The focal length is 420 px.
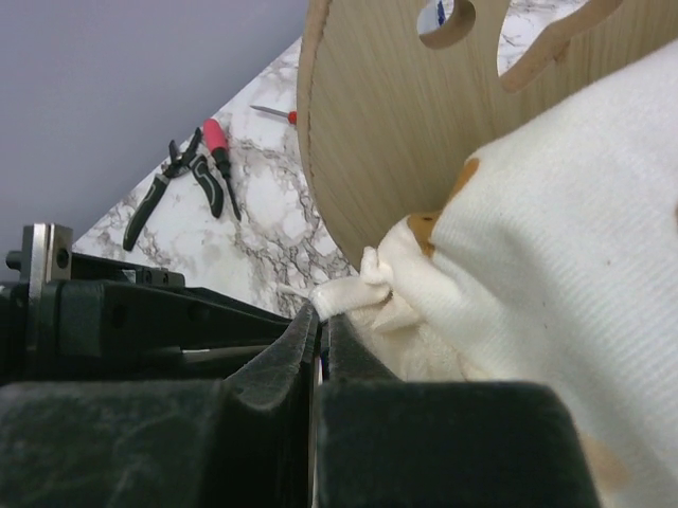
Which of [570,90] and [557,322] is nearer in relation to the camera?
[557,322]

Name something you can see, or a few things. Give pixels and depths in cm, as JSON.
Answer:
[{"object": "cushion", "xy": [561, 265], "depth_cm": 8.5}, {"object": "headboard", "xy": [392, 138], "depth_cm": 14.4}]

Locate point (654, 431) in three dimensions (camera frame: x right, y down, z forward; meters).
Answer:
(0.057, 0.032, 0.075)

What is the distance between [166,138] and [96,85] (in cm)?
9.9

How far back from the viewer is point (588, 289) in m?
0.081

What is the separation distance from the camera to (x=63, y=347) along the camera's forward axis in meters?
0.112

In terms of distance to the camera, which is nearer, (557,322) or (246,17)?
(557,322)

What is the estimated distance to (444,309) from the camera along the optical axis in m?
0.116

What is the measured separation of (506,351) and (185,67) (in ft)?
1.794

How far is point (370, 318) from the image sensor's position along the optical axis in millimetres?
135

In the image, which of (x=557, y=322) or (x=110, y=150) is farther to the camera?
(x=110, y=150)

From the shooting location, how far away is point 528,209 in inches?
3.68

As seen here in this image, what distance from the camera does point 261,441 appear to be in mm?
48

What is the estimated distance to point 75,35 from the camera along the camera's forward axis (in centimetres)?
44.2

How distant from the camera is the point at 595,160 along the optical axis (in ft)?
0.284

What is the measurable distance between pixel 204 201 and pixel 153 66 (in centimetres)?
19.5

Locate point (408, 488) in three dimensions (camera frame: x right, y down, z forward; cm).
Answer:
(0.5, 1.6, 2.8)

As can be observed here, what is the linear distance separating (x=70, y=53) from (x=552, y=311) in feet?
1.799
